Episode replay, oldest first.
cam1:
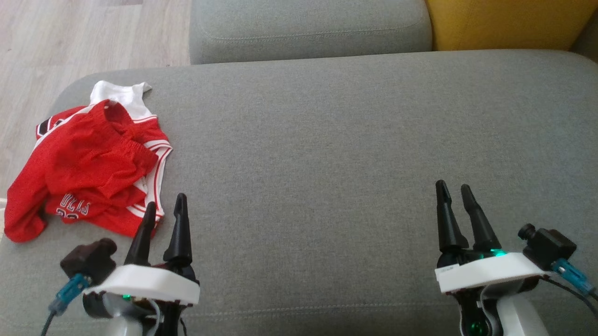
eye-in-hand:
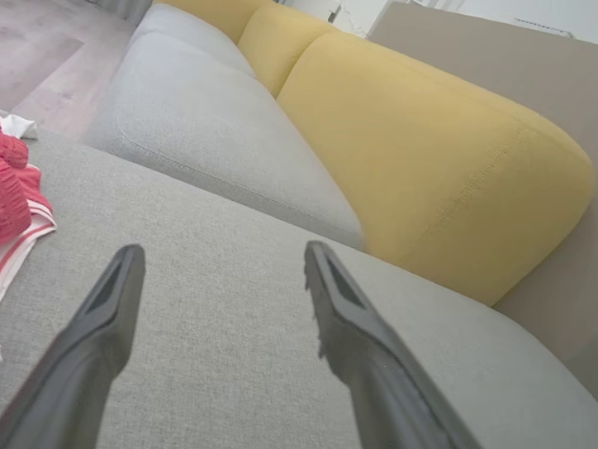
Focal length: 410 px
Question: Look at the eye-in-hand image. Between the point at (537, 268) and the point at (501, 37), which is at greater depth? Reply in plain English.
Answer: For the point at (537, 268) versus the point at (501, 37), the deeper object is the point at (501, 37).

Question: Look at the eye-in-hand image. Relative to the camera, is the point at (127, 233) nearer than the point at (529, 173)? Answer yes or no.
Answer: Yes

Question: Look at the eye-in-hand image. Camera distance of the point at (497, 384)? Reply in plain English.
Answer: The point at (497, 384) appears at a camera distance of 19.6 inches.

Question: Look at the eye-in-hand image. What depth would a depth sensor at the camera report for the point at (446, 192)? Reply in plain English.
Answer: Seen from the camera, the point at (446, 192) lies at a depth of 31.7 inches.

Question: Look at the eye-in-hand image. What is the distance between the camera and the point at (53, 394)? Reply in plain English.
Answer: As far as I can tell, the point at (53, 394) is 2.3 inches from the camera.

